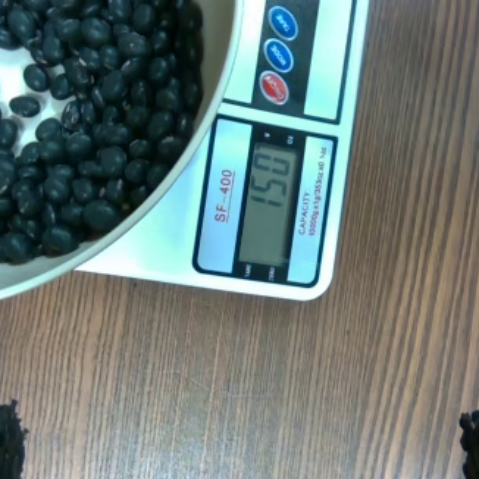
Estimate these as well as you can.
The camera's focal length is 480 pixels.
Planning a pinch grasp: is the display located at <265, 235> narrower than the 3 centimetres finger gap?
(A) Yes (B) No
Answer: A
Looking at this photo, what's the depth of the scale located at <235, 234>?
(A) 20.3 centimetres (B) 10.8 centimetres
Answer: A
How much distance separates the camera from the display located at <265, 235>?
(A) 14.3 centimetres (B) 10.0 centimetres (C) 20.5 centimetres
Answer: C
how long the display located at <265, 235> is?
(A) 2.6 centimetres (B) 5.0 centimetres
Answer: B
